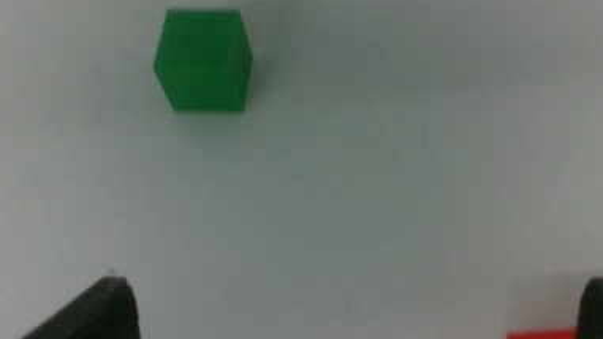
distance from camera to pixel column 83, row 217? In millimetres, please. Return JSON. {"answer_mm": 472}
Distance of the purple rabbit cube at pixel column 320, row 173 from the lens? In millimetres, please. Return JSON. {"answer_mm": null}
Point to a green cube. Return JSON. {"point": [203, 59]}
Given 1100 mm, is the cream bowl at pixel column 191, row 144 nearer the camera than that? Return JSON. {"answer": null}
